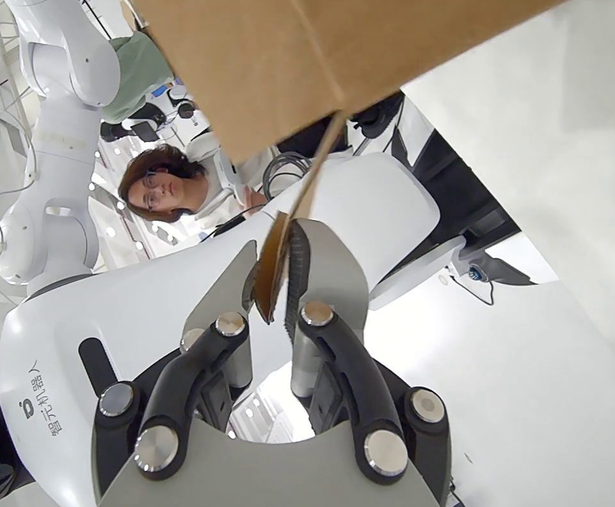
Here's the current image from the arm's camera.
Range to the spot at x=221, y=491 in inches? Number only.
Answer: 2.1
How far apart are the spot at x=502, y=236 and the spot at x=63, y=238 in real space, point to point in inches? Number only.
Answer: 36.2
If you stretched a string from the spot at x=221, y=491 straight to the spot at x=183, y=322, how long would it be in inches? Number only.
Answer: 13.1
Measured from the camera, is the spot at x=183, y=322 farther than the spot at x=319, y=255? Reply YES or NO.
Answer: YES
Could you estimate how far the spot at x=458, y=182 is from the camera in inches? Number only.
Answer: 28.3
